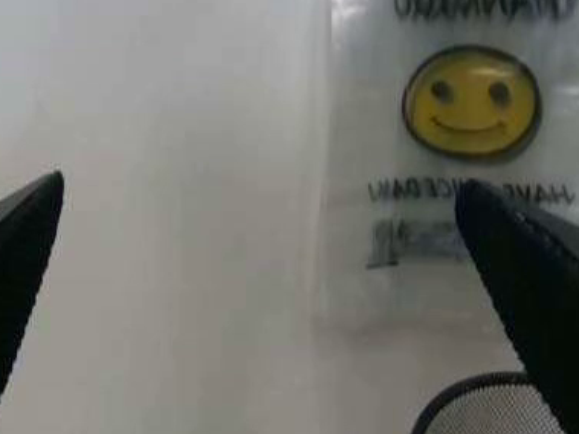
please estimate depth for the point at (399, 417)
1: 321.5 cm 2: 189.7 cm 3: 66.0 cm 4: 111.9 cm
3: 66.0 cm
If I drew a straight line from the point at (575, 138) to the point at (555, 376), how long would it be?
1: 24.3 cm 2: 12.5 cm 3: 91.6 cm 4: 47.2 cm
4: 47.2 cm
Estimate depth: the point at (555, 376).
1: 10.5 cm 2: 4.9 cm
1: 10.5 cm
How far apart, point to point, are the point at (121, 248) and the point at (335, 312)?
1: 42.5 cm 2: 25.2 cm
2: 25.2 cm
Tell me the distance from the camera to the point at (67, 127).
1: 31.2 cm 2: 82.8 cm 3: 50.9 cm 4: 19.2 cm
3: 50.9 cm
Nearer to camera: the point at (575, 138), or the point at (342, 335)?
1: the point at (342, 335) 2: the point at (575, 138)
2: the point at (575, 138)
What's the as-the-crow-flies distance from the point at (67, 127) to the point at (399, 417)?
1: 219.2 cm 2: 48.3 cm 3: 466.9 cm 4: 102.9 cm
2: 48.3 cm
